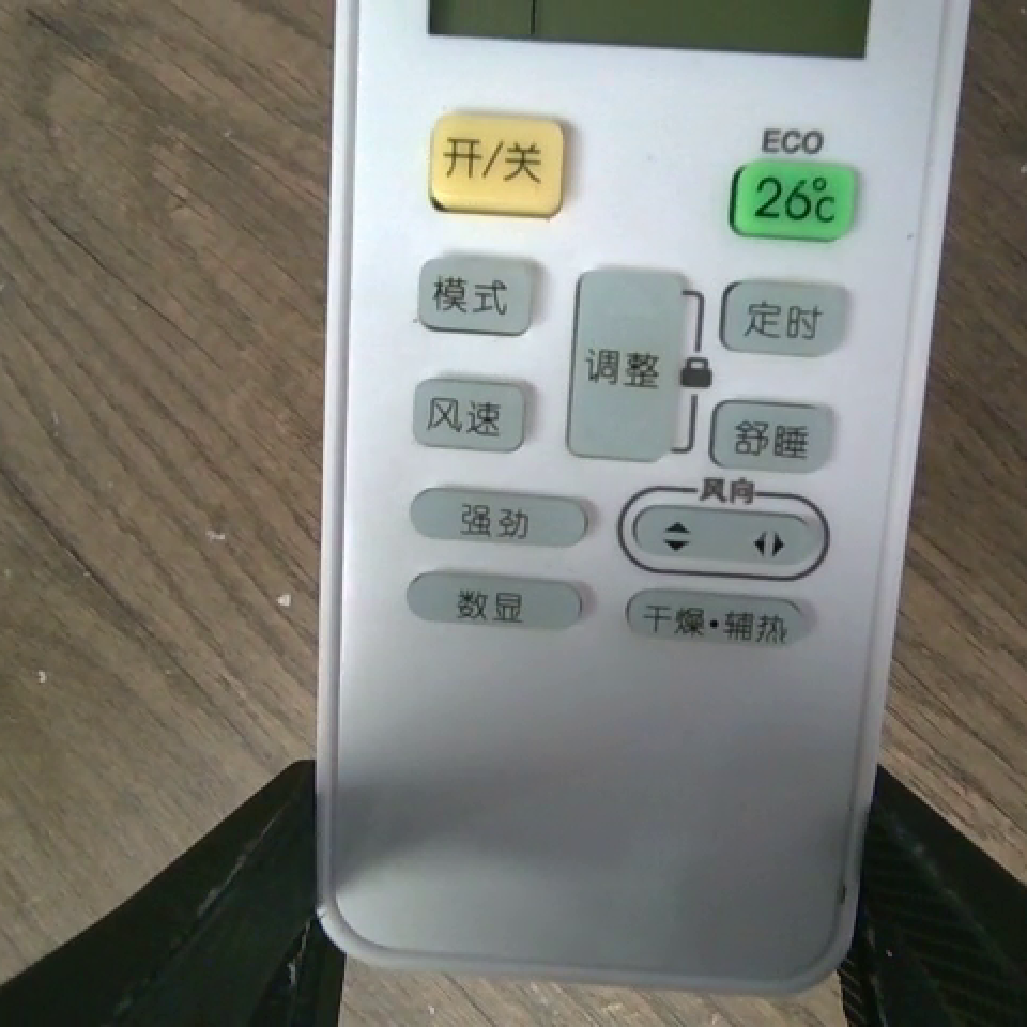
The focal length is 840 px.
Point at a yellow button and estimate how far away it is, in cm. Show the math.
Location: (495, 165)
Endpoints: (433, 161), (561, 169)
Size in the image = sqrt((561 - 433)^2 + (169 - 161)^2) = 128 px
True size ≈ 1.1 cm
Depth = focal length * true size / size in the image = 840 * 1.1 / 128 = 7.2 cm
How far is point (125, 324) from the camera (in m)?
0.229
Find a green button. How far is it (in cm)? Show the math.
Location: (784, 197)
Endpoints: (735, 196), (854, 205)
Size in the image = sqrt((854 - 735)^2 + (205 - 196)^2) = 119 px
True size ≈ 1.1 cm
Depth = focal length * true size / size in the image = 840 * 1.1 / 119 = 7.8 cm
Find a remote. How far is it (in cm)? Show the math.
Location: (636, 230)
Endpoints: (326, 480), (910, 498)
Size in the image = sqrt((910 - 326)^2 + (498 - 480)^2) = 584 px
True size ≈ 5.4 cm
Depth = focal length * true size / size in the image = 840 * 5.4 / 584 = 7.8 cm
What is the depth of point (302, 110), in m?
0.228
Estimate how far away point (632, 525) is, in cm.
7.8
